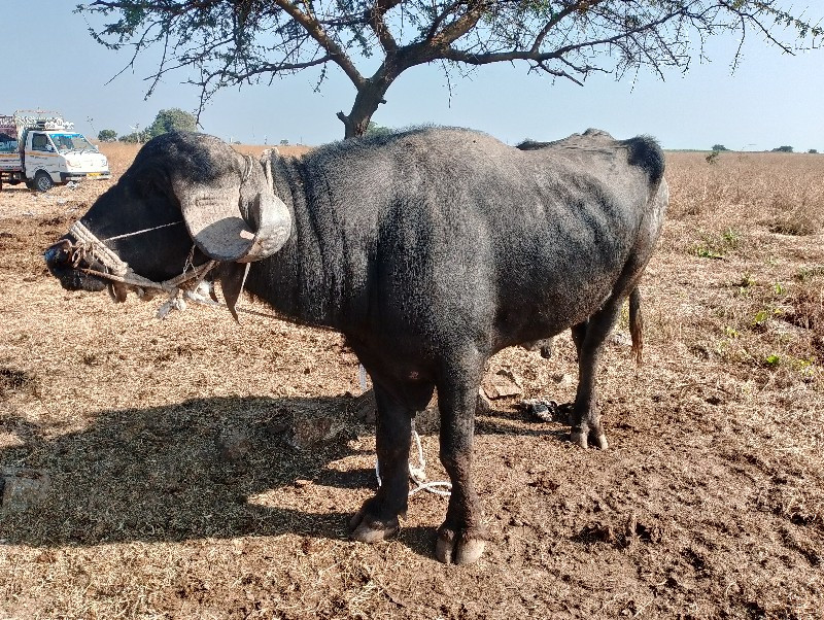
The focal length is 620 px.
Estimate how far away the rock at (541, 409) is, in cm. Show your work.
Endpoints: (518, 406), (557, 412)
Physical size ≈ 32.4 cm
Size in pixels = sqrt((557 - 518)^2 + (412 - 406)^2) = 39 px
Distance = focal length * physical size / size in pixels = 620 * 32.4 / 39 = 515.1 cm
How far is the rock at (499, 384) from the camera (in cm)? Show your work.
Endpoints: (481, 388), (522, 388)
Physical size ≈ 36.1 cm
Size in pixels = 522 - 481 = 41 px
Distance = focal length * physical size / size in pixels = 620 * 36.1 / 41 = 545.9 cm
